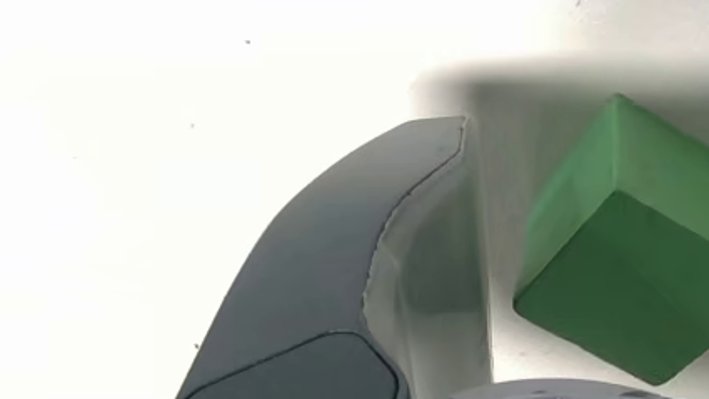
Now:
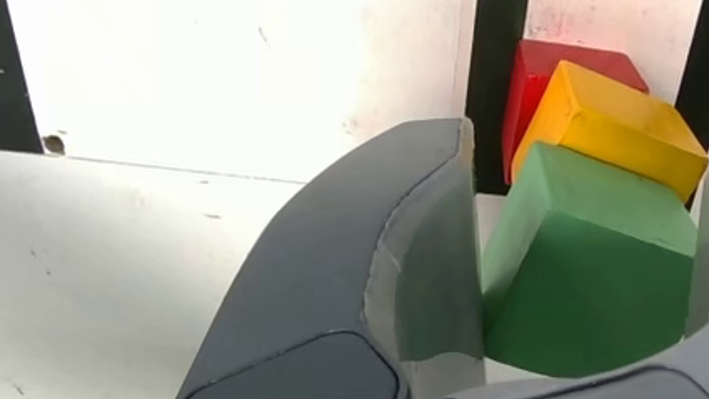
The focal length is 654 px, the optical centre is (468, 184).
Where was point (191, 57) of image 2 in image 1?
out of view
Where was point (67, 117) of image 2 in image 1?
out of view
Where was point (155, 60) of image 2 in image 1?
out of view
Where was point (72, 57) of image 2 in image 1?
out of view
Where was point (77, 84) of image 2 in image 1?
out of view
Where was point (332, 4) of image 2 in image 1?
out of view
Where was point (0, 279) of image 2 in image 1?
out of view
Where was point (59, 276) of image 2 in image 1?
out of view
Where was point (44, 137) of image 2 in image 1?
out of view
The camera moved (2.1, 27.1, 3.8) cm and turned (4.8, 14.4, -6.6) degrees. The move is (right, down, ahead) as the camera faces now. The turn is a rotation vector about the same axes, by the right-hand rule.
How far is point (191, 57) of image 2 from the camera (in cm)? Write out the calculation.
Match in image 1: out of view, so can't triangulate
Depth ≈ 24.4 cm
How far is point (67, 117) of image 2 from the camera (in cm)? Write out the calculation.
Match in image 1: out of view, so can't triangulate
Depth ≈ 25.6 cm
